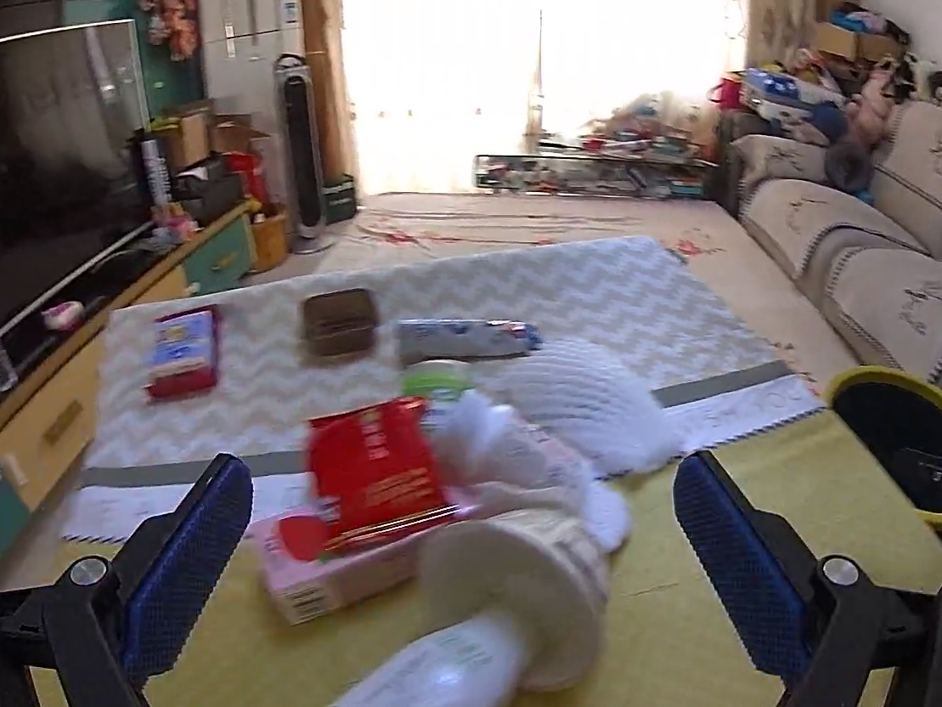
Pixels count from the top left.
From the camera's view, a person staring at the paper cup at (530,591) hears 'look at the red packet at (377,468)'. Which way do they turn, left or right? left
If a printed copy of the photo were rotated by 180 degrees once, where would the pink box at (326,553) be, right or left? right
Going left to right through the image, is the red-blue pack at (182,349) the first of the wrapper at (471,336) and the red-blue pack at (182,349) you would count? yes
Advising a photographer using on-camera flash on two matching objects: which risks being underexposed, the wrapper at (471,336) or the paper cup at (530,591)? the wrapper
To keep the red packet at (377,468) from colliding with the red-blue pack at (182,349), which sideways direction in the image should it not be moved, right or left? left
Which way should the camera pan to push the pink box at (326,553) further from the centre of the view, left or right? right
